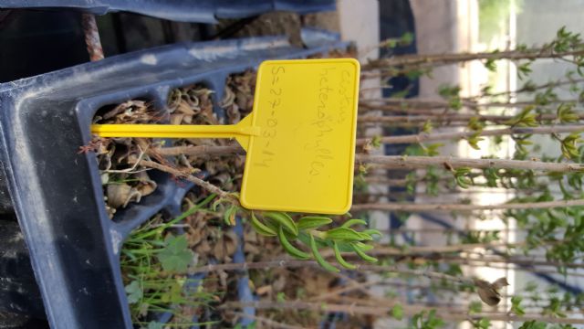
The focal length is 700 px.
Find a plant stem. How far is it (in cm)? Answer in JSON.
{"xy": [316, 265], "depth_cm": 39.5}
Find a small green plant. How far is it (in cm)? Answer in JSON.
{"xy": [316, 237], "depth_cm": 28.5}
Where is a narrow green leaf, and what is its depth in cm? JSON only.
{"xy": [344, 234], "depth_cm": 27.7}
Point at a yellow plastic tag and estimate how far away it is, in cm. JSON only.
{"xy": [288, 135], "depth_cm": 28.6}
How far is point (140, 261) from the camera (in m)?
0.337
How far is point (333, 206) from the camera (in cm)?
27.3
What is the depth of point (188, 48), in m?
0.423
